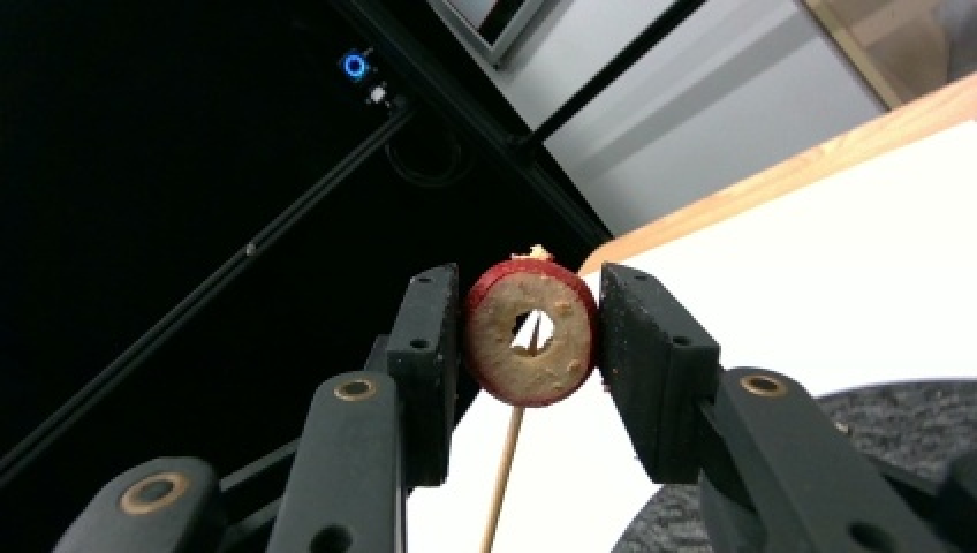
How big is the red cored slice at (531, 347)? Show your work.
Real size ≈ 3.0 cm
Opposite edges: (531, 254), (531, 404)
Size in the image = 404 − 254 = 150 px
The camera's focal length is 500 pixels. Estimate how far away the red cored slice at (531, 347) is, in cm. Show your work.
Distance = focal length × real size ÷ size in the image = 500 × 3.0 ÷ 150 = 10.0 cm
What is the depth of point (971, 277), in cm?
20.4
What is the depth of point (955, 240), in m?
0.22
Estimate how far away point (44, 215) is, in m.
0.98
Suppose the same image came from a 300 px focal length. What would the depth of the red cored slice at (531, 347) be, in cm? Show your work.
Distance = focal length × real size ÷ size in the image = 300 × 3.0 ÷ 150 = 6.0 cm
